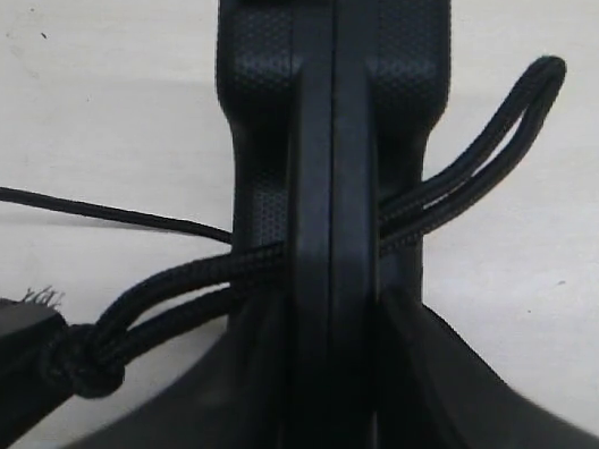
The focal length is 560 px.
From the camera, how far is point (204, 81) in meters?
0.366

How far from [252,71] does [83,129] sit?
10.72 inches

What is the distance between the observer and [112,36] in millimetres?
372

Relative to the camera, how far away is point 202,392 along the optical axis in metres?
0.077

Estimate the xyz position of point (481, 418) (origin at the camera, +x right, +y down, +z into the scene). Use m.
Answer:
(0.022, 0.024, 0.069)

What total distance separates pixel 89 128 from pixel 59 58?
54mm

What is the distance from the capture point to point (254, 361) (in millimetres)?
87

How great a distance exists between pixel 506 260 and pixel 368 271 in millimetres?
256

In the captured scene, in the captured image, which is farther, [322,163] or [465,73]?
[465,73]

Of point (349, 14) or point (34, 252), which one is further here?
point (34, 252)

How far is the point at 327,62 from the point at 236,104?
0.023 meters

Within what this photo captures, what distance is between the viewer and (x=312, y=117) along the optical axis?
0.388ft

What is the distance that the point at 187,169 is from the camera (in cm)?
35.5

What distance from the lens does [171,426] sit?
6.8 centimetres

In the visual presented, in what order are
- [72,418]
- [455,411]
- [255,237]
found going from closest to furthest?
[455,411], [255,237], [72,418]

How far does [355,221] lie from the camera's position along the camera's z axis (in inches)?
4.51

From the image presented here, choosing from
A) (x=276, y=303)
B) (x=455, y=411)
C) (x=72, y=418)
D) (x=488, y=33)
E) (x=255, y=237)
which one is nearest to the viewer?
(x=455, y=411)

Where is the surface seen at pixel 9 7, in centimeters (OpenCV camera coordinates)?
(-19.4, -14.6, 37.6)

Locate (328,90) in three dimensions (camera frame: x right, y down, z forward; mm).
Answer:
(6, -29, 119)

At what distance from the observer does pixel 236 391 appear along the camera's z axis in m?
0.077

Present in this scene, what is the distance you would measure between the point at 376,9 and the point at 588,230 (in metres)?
0.280

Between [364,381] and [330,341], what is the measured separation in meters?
0.011

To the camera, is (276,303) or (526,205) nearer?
(276,303)
